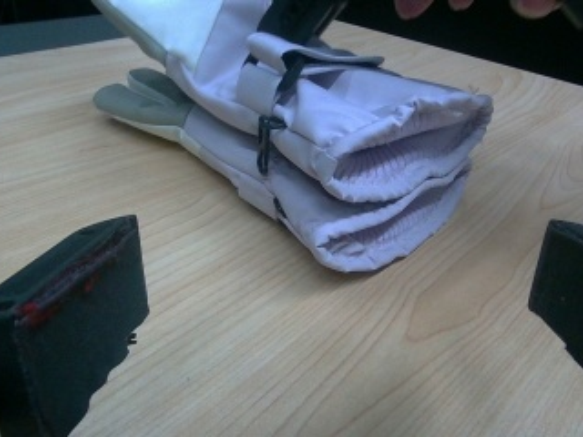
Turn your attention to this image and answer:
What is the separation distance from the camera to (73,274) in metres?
0.065

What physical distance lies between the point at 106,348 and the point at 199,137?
174 millimetres

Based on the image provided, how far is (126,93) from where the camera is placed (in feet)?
0.909

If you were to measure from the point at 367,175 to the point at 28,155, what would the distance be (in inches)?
8.64

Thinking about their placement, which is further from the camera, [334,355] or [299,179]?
[299,179]

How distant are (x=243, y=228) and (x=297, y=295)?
0.052 meters

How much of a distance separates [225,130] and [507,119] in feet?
0.761

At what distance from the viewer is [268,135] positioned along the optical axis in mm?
175

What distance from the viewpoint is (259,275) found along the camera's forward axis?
0.574ft

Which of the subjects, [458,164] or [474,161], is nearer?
[458,164]

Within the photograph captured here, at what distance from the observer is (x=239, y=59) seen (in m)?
0.212

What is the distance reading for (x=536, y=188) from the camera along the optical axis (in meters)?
0.236

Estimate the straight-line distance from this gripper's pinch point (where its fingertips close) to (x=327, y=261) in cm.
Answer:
5.0

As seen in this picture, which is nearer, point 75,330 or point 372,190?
point 75,330

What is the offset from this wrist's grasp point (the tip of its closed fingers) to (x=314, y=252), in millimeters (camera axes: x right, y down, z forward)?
(-3, 6, 50)

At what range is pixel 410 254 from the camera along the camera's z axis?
0.189 meters

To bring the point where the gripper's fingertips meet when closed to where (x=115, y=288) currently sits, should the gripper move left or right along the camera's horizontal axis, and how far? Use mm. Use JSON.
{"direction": "left", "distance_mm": 45}

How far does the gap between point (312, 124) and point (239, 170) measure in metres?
0.065

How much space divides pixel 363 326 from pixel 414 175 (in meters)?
0.070

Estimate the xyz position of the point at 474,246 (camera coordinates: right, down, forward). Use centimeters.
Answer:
(9.1, 1.4, 19.3)

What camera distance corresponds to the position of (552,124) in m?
0.305

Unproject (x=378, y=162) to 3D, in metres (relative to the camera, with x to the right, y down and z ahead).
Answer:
(0.036, -0.023, 0.164)

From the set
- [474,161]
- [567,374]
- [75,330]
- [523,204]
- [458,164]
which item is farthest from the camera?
[474,161]

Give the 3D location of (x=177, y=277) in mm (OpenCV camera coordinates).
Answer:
(-49, 26, 173)

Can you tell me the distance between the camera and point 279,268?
0.588 ft

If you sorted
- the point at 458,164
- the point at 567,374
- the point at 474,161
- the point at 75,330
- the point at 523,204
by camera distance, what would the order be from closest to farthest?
the point at 75,330, the point at 567,374, the point at 458,164, the point at 523,204, the point at 474,161

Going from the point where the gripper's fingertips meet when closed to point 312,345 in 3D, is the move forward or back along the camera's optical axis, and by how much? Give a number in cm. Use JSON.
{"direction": "forward", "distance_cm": 3.5}
